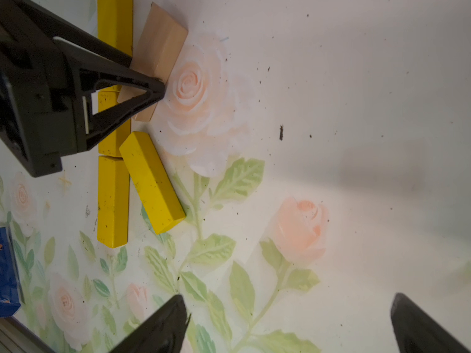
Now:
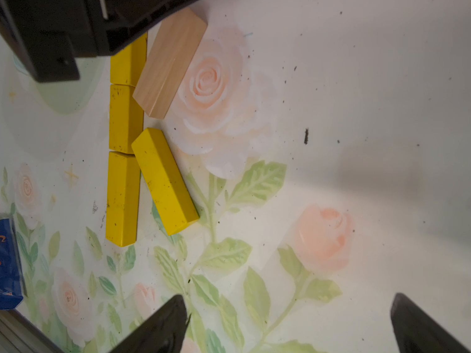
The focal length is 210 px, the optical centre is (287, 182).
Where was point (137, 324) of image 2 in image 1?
[131, 324]
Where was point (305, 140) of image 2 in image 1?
[280, 137]
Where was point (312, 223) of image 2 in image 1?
[290, 215]
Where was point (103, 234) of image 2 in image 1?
[96, 237]
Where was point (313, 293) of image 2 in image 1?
[293, 283]
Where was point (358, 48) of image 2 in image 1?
[325, 47]
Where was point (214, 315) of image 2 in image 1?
[203, 311]
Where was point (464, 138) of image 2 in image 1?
[423, 127]
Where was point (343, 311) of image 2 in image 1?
[322, 298]
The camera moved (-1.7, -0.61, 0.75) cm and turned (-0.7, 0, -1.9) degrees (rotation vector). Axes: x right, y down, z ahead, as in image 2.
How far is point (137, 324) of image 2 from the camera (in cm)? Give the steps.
Same point in image 1: (131, 324)
Lens distortion: small, but non-square pixels can throw off triangulation
Estimated depth ≈ 25.2 cm
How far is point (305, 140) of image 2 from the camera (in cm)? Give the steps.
Same point in image 1: (280, 137)
Lens distortion: small
Without the rotation = (280, 137) rotated by (0.7, 0, 1.9) degrees = (282, 134)
Parallax in x = 282 − 305 = -23 px
Pixels from centre = 282 − 287 = -5 px
Depth = (focal length × move right − pixels from centre × move ahead) / parallax = (210 × (-1.7) − (-5) × 0.75) / (-23) = (-357 − (-3.75)) / (-23) = -353.25 / (-23) = 15.4 cm
